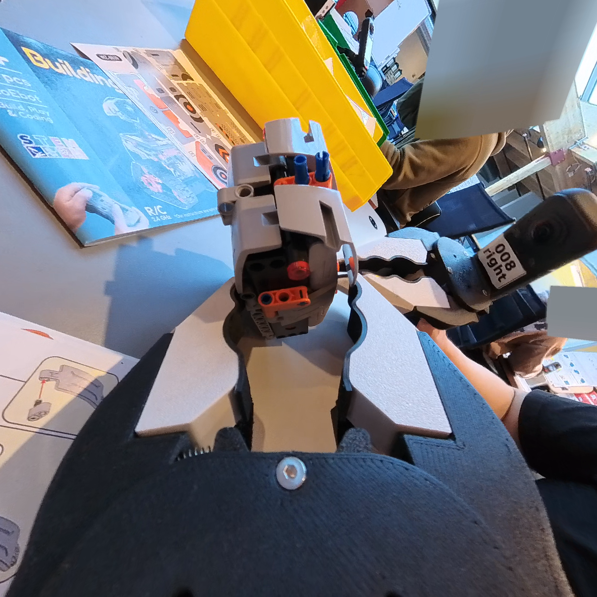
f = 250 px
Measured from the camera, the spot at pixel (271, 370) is 0.179 m away.
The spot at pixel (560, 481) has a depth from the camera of 0.295 m.
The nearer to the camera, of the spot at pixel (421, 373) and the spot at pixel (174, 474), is the spot at pixel (174, 474).
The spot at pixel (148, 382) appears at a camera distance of 0.073 m.
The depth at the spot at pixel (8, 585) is 0.072 m.
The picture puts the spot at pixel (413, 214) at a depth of 1.076 m.
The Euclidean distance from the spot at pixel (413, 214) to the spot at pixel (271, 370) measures 1.112 m.
